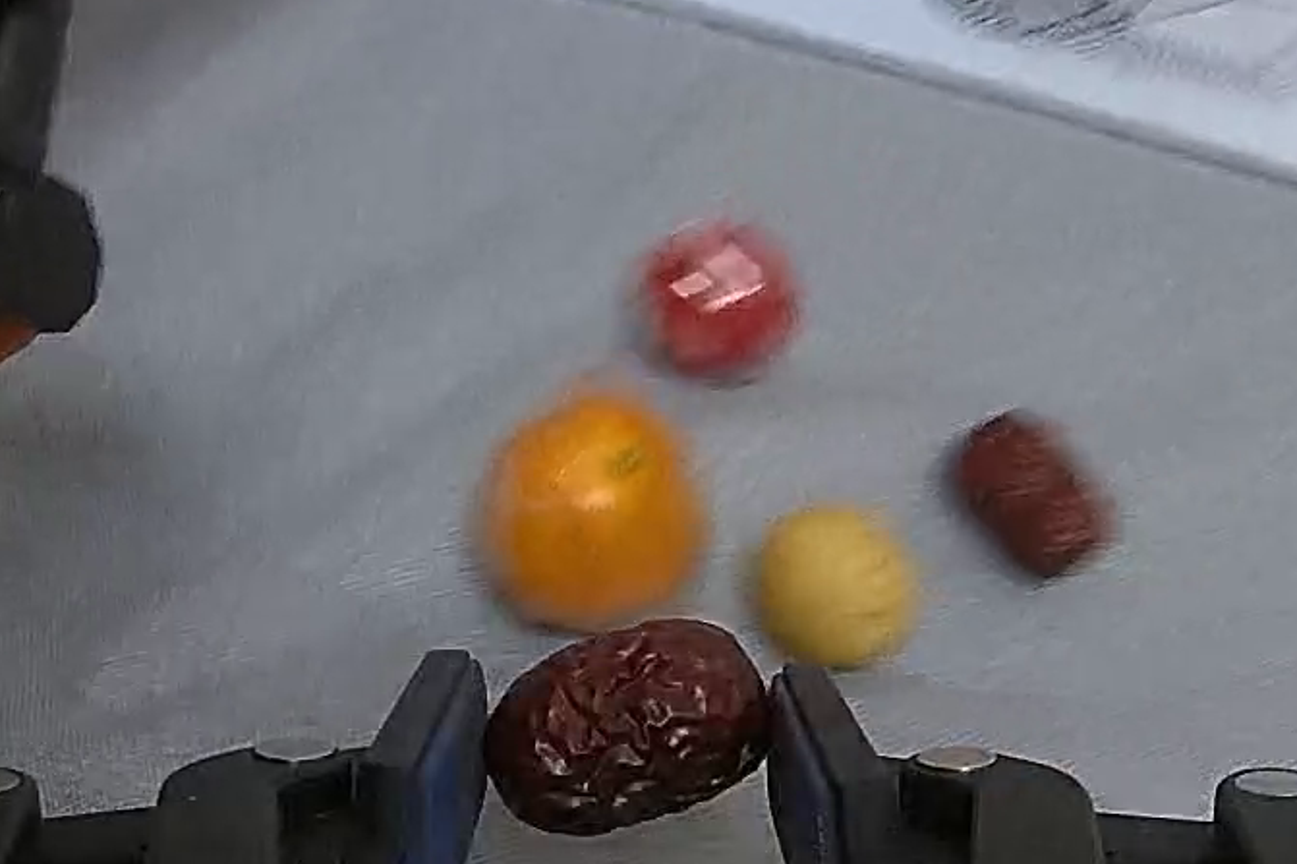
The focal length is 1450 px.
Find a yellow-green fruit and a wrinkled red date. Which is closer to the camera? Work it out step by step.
Yellow-green fruit: at (839, 590), depth: about 23.4 cm
Wrinkled red date: at (646, 720), depth: about 13.9 cm
Compare the depths: 13.9 < 23.4
Answer: wrinkled red date
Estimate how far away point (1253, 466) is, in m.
0.271
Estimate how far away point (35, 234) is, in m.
0.163
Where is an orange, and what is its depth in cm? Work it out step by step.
Pixel: (594, 520)
Edge pixels: (486, 565), (691, 462)
Apparent size = sqrt((691 - 486)^2 + (565 - 462)^2) = 229 px
Physical size: about 3.8 cm
Depth = focal length * physical size / apparent size = 1450 * 3.8 / 229 = 24.1 cm
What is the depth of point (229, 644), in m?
0.243
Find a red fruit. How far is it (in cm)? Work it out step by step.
Pixel: (721, 310)
Edge pixels: (694, 224), (744, 374)
Apparent size = sqrt((744 - 694)^2 + (374 - 224)^2) = 158 px
Physical size: about 3.1 cm
Depth = focal length * physical size / apparent size = 1450 * 3.1 / 158 = 28.4 cm
